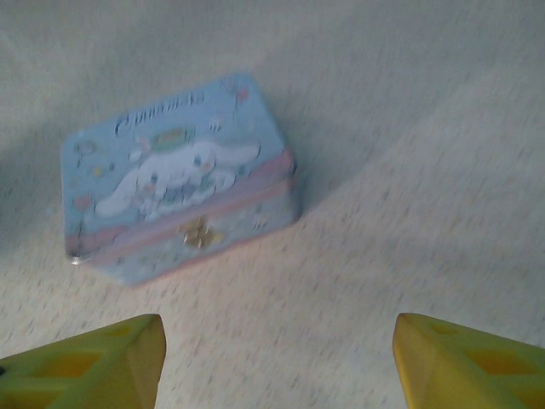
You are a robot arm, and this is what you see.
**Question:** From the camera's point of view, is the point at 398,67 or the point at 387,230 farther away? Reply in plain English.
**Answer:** The point at 398,67.

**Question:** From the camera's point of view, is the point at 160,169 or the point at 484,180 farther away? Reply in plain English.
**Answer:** The point at 484,180.

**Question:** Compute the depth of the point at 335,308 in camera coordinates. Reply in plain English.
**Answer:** It's roughly 25.7 cm from the lens.

